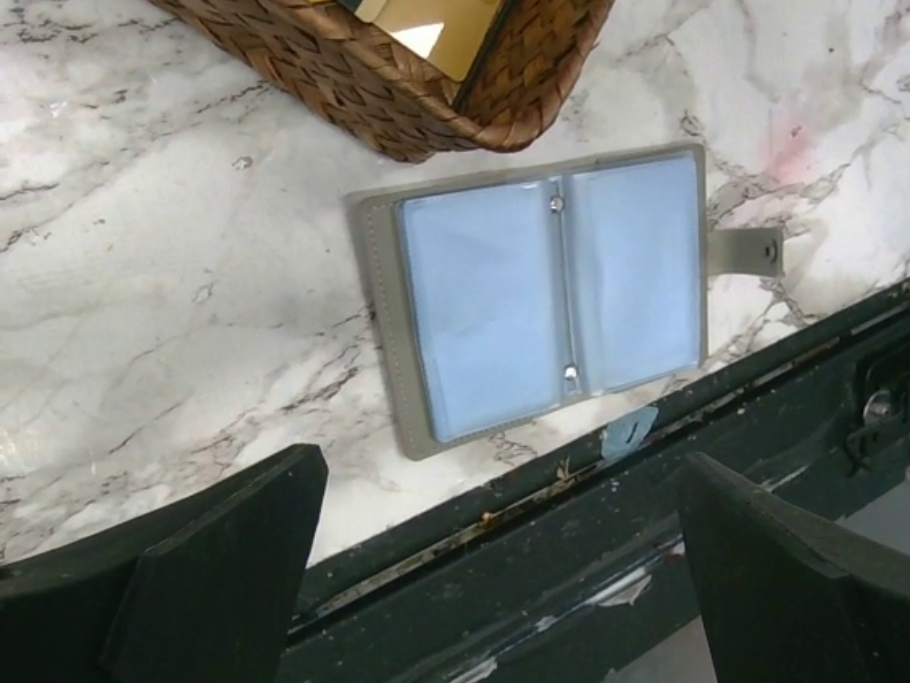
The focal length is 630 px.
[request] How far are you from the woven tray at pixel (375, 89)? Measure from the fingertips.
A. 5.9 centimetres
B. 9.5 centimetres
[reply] B
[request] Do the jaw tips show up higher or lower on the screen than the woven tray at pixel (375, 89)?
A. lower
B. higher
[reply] A
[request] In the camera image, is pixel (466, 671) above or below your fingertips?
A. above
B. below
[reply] B
